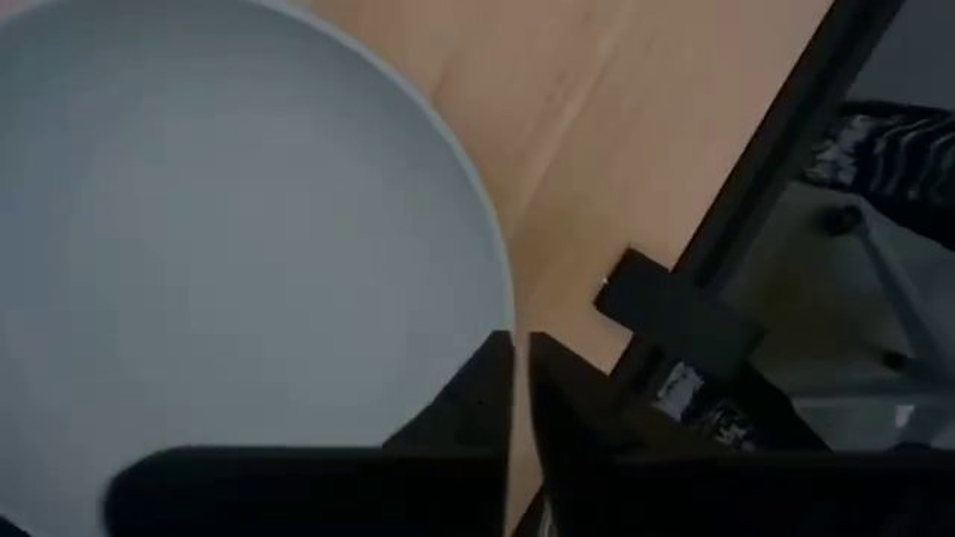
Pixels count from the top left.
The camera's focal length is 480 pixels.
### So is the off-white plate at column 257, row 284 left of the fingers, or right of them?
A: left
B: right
A

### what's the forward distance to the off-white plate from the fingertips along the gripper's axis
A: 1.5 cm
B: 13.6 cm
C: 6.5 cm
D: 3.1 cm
C

